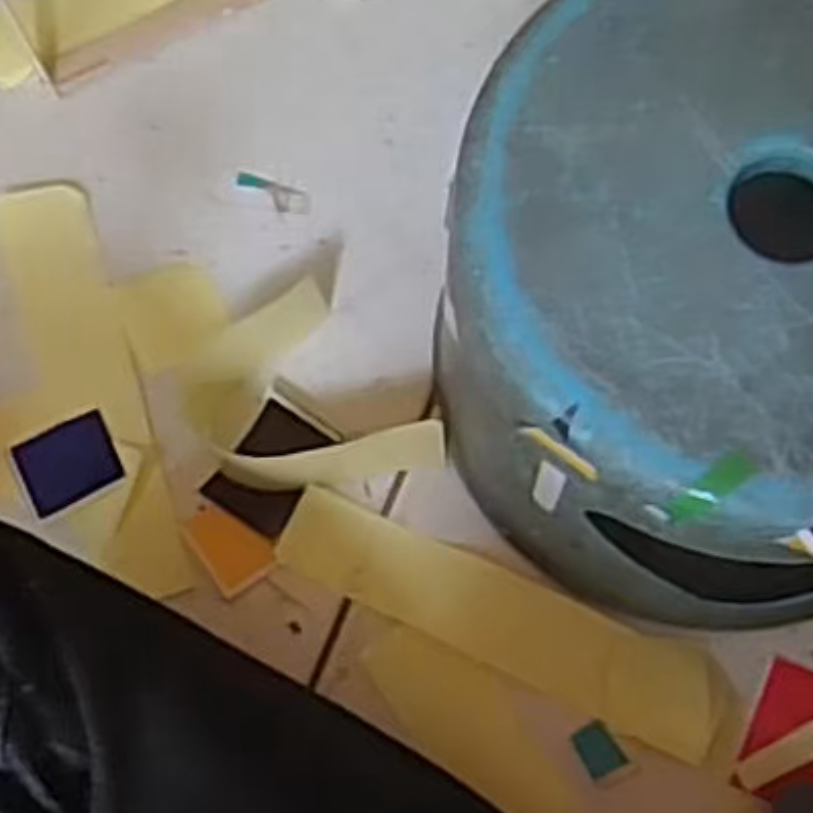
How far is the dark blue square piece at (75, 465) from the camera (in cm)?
57.2
